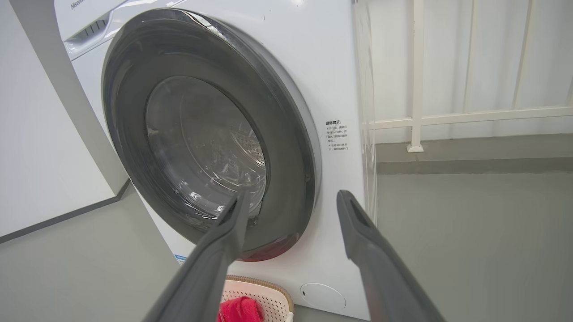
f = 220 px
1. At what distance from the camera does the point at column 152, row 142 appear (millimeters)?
I'd say 469 millimeters.
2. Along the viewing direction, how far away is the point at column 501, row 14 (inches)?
I'd estimate 27.6 inches.
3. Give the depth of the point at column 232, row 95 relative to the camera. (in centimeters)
About 31.4 centimeters from the camera.
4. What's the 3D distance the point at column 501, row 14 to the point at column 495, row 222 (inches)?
My estimate is 27.8 inches.
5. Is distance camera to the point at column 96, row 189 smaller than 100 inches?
Yes.
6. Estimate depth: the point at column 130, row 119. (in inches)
Its depth is about 17.0 inches.
